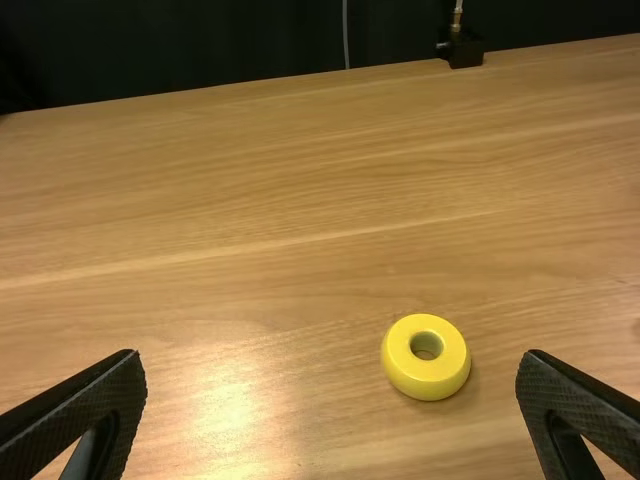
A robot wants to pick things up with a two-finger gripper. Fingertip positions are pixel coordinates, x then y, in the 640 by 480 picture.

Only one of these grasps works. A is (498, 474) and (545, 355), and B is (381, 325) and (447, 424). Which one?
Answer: B

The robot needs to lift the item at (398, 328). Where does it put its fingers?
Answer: [[364, 349], [487, 381]]

